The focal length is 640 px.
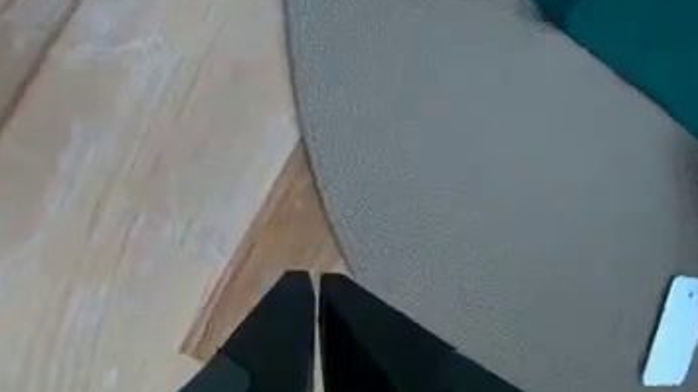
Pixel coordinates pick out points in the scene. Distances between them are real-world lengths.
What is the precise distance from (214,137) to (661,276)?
21.6 cm

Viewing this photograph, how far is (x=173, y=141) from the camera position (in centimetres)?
16.5

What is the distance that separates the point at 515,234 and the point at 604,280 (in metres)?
0.058

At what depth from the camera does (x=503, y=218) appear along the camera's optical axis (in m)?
0.236

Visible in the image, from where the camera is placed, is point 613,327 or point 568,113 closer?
point 568,113

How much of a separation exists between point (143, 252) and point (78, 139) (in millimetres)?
35

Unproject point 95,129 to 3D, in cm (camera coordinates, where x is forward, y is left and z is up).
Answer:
(15.4, 6.4, 1.7)

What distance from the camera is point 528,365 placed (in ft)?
0.857

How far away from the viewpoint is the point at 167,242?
17.1 cm

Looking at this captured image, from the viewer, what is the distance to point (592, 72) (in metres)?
0.244

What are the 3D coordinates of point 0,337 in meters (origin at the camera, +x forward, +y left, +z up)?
(0.152, 0.088, -0.036)

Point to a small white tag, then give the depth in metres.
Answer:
(675, 329), 0.310 metres

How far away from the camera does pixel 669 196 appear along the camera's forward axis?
0.285 metres

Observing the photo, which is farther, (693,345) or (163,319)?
(693,345)

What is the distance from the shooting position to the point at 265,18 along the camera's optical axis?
17.2cm

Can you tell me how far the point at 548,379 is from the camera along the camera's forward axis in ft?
0.885

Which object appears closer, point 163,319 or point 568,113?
point 163,319

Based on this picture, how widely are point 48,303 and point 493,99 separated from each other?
0.153m
